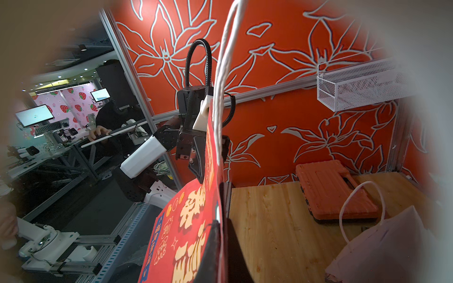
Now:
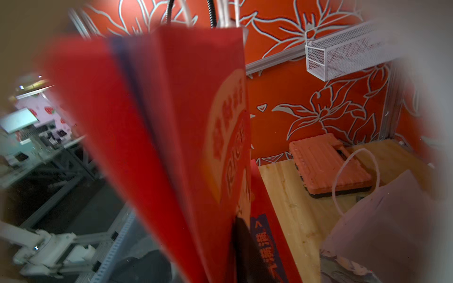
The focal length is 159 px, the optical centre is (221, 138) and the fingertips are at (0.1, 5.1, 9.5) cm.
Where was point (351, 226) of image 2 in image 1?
[356, 253]
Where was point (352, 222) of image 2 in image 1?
[357, 251]
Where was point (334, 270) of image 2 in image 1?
out of view
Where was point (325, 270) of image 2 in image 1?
out of view
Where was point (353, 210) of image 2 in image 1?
[359, 238]
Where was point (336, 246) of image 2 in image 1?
[341, 272]
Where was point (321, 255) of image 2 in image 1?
[327, 280]
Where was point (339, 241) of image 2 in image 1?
[344, 268]
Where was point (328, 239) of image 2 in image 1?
[333, 265]
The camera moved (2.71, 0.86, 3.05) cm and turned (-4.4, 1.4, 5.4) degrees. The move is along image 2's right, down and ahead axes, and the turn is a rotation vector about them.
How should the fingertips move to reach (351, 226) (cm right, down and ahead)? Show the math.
Match in image 1: (356, 253)
Lens distortion: small
Corrected for the turn = (356, 253) rotated by (4.4, -1.4, -5.4) degrees = (352, 221)
Shift in y = 221 - 226 = -5 px, too small to triangulate
Depth ≈ 24.3 cm
Right of the camera ≈ 20.0 cm
Down from the camera ≈ 12.6 cm
From the fingertips = (right, down, depth) - fingertips = (20.0, 12.6, 24.3) - (0.1, 5.1, 9.5) = (19.9, 7.5, 14.8) cm
If I closed now, would that point be between the fingertips? no
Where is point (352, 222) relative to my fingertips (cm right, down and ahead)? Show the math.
Match in image 1: (357, 251)
Lens distortion: small
Corrected for the turn = (357, 251) rotated by (4.4, -1.4, -5.4) degrees = (353, 220)
Shift in y = 220 - 222 = -2 px, too small to triangulate
Depth ≈ 24.5 cm
Right of the camera ≈ 20.2 cm
Down from the camera ≈ 12.3 cm
From the fingertips = (right, down, depth) - fingertips = (20.2, 12.3, 24.5) - (0.1, 5.1, 9.5) = (20.1, 7.2, 15.0) cm
If I closed now, would that point be between the fingertips? no
